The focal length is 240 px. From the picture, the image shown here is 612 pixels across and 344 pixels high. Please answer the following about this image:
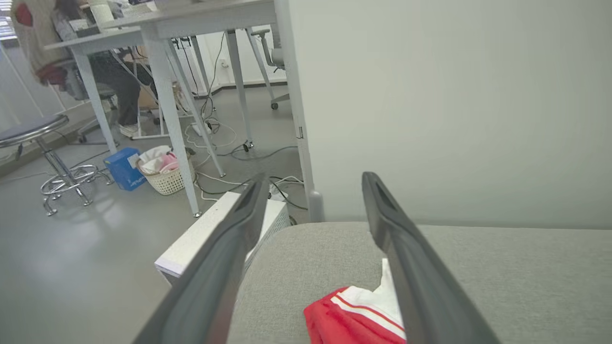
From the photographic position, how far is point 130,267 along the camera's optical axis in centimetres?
85.2

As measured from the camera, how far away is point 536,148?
1.554ft

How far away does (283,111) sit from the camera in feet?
7.07

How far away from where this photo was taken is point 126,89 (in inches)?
70.25

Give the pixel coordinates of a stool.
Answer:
[28,128]

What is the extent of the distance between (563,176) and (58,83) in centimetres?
276.1

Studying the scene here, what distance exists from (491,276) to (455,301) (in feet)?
1.14

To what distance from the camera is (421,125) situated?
0.51 m

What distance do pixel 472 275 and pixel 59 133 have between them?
295.4 centimetres

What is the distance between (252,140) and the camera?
1.69 meters

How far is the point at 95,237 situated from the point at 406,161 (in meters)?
1.32

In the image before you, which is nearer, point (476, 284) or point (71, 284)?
point (476, 284)

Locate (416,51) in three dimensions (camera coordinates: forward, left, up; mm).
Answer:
(435, -210, 212)

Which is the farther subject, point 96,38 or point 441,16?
point 96,38

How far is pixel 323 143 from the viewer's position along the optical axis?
0.60 metres

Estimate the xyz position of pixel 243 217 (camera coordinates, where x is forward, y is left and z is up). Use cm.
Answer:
(7.9, 2.1, -1.8)

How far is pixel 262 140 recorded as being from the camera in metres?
1.66

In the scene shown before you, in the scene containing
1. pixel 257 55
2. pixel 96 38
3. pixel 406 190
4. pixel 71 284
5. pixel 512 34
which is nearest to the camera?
pixel 512 34
